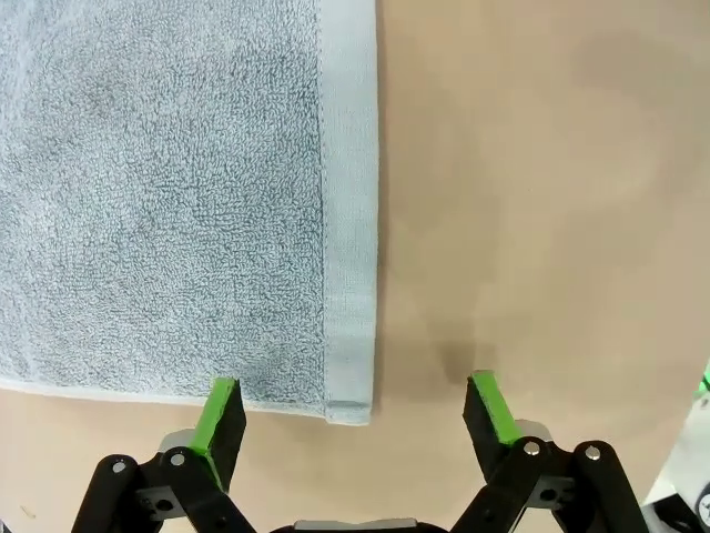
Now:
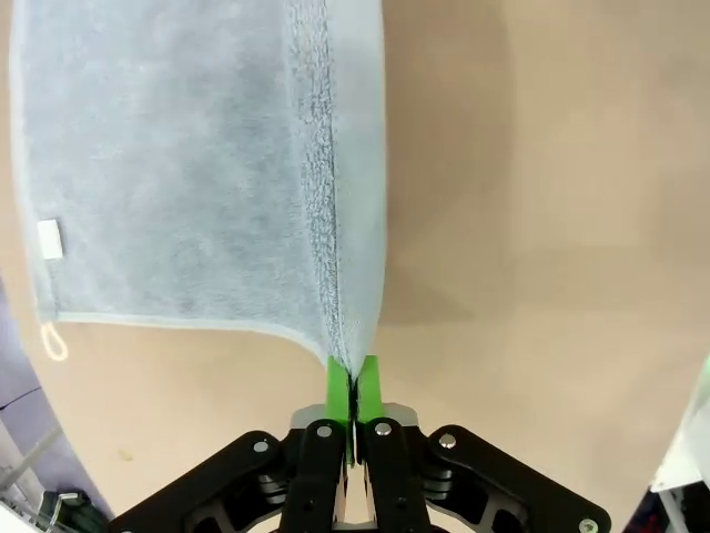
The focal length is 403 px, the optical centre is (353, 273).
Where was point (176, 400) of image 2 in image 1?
[53, 464]
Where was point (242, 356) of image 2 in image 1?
[99, 424]
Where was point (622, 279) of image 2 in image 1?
[595, 312]
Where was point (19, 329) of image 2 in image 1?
out of view
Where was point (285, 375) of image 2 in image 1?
[149, 448]
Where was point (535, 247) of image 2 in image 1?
[462, 276]
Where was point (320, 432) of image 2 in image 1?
on the gripper
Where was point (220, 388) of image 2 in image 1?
[88, 455]
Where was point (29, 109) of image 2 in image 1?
out of view
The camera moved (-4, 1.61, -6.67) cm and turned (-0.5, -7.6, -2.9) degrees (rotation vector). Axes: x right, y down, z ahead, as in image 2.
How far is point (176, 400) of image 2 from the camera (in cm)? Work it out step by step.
In image 1: (53, 464)
Lens distortion: too large to triangulate
Depth ≈ 28.3 cm
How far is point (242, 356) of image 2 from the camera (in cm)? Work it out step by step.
In image 1: (99, 424)
Lens distortion: too large to triangulate
Depth ≈ 25.4 cm
